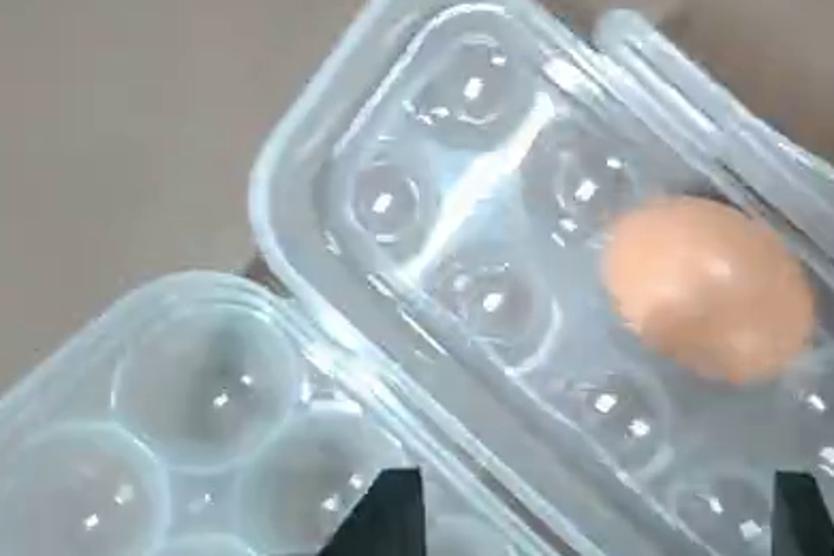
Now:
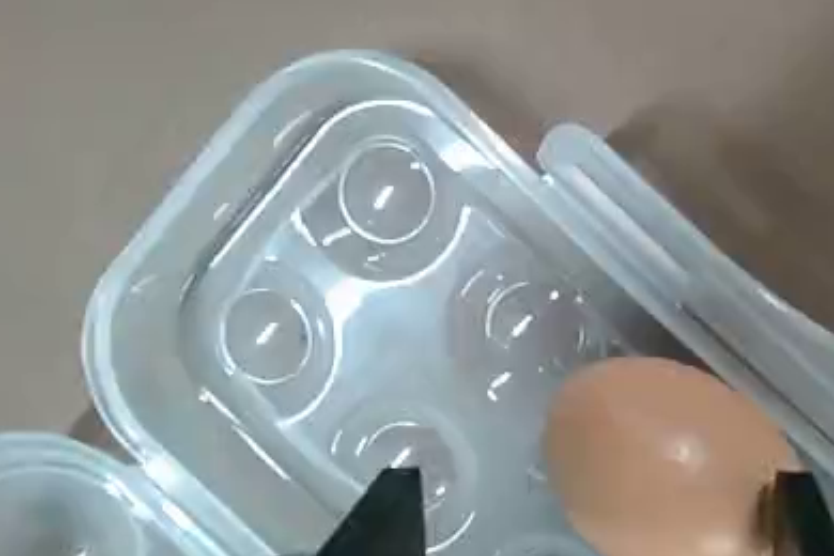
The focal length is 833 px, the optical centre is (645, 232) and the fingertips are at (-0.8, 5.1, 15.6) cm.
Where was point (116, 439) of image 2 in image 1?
[276, 284]
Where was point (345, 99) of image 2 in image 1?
[441, 4]
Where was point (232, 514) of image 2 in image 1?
[370, 344]
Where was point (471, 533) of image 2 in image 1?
[549, 357]
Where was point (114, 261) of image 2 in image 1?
[267, 141]
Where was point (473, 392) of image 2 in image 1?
[548, 241]
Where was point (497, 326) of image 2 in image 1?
[566, 186]
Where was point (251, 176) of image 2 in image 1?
[370, 70]
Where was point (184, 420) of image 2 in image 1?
[327, 268]
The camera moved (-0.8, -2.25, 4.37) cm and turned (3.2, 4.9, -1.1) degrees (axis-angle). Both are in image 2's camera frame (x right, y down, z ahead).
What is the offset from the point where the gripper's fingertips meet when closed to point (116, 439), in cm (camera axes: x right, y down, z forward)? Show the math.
Same point in image 1: (276, 284)
Lens distortion: small
Without the rotation = (276, 284) rotated by (-3.2, -4.9, 1.1) degrees = (184, 326)
Parallax in y = 326 − 439 = -113 px
Pixels from centre = 326 − 232 = 94 px
Depth = (focal length × move down − pixels from centre × move ahead) / parallax = (833 × (-2.25) − 94 × 4.37) / (-113) = (-1874.25 − 410.78) / (-113) = -2285.03 / (-113) = 20.2 cm
Right of the camera ≈ -13.0 cm
Down from the camera ≈ 5.1 cm
Offset = (right, down, depth) − fingertips = (-13.0, 5.1, 20.2) − (-0.8, 5.1, 15.6) = (-12.2, 0.0, 4.6) cm
Is that point where the fingertips would close? no
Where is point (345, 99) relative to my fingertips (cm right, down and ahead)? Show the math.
Same point in image 1: (441, 4)
Lens distortion: small
Without the rotation = (441, 4) rotated by (-3.2, -4.9, 1.1) degrees = (371, 44)
Parallax in y = 44 − 99 = -55 px
Pixels from centre = 44 − 232 = -188 px
Depth = (focal length × move down − pixels from centre × move ahead) / parallax = (833 × (-2.25) − (-188) × 4.37) / (-55) = (-1874.25 − (-821.56)) / (-55) = -1052.69 / (-55) = 19.1 cm
Right of the camera = (x − centre x) × depth / focal length = (345 − 645) × 19.1 / 833 = -6.9 cm
Down from the camera = (y − centre y) × depth / focal length = (99 − 232) × 19.1 / 833 = -3.0 cm
Offset = (right, down, depth) − fingertips = (-6.9, -3.0, 19.1) − (-0.8, 5.1, 15.6) = (-6.1, -8.1, 3.5) cm
Is that point where the fingertips would close? no
